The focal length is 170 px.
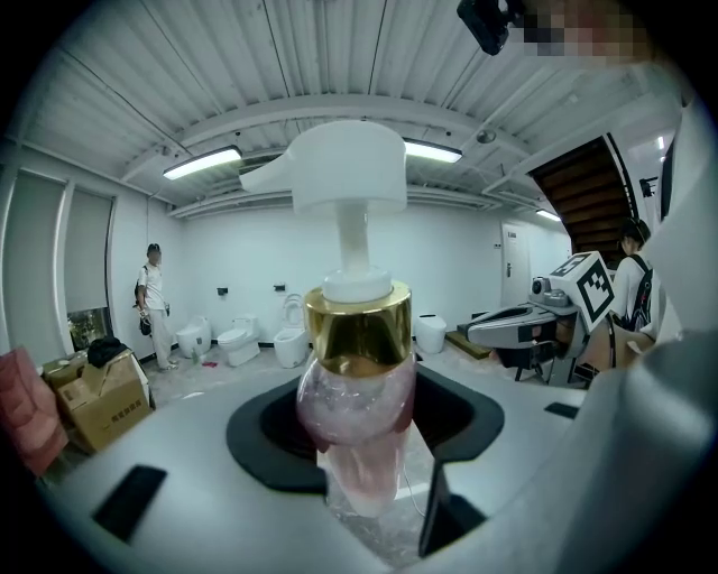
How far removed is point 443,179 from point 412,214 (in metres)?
0.80

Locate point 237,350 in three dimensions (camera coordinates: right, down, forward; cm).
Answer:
(-178.0, 94.2, 202.8)

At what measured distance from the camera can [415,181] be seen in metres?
2.45

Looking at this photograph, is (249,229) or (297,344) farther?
(249,229)

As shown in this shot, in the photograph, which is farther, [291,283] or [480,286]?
[480,286]

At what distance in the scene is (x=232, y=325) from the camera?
91.68 inches

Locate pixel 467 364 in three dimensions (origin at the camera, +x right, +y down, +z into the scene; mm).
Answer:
(1449, 1095, 1965)

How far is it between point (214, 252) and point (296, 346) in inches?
91.17

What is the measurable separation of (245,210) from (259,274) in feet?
3.94

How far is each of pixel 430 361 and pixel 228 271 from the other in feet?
11.83

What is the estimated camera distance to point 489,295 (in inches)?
121.59

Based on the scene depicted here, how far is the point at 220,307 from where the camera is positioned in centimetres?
256.4

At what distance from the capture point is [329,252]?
2.72 m

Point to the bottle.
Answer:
(353, 405)

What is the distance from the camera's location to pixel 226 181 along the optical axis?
2022 mm

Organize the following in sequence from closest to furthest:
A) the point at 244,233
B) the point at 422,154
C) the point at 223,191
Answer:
the point at 422,154 < the point at 223,191 < the point at 244,233

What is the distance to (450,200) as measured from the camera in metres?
2.68

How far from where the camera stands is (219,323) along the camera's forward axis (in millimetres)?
2571
